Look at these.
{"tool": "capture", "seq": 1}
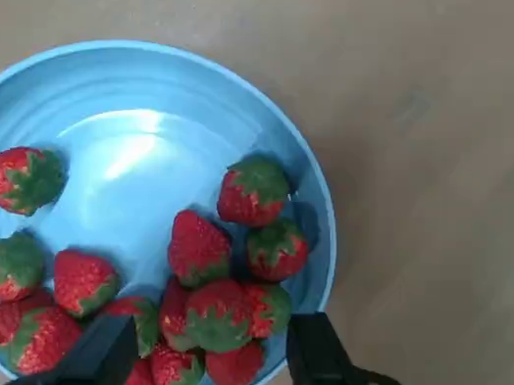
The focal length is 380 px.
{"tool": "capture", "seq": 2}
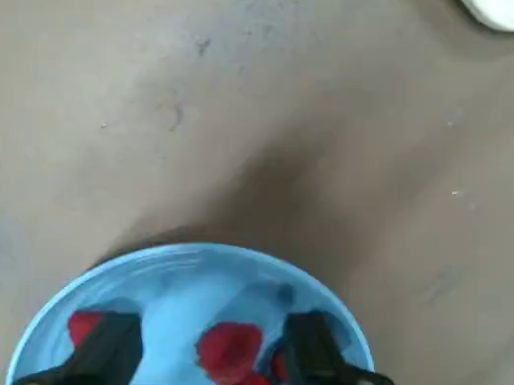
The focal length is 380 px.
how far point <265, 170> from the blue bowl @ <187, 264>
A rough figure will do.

0.06m

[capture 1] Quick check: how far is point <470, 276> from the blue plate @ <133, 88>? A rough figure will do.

0.21m

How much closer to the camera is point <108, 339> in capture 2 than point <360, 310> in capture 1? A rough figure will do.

0.11m

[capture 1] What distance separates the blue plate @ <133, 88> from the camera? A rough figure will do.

0.18m

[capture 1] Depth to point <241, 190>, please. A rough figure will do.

0.17m

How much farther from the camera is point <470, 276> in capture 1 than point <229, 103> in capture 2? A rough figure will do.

0.03m

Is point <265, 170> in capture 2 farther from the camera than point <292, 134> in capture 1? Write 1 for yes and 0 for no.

1

